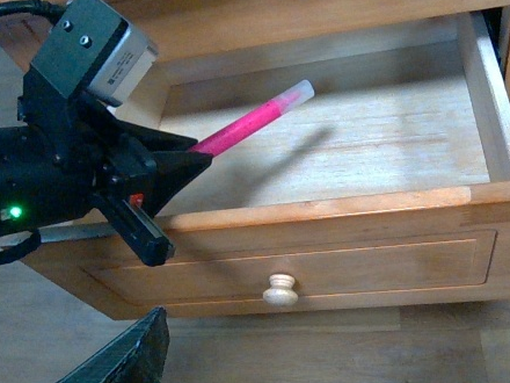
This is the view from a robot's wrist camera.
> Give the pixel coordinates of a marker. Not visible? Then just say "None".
x=257, y=121
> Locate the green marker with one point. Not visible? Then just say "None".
None
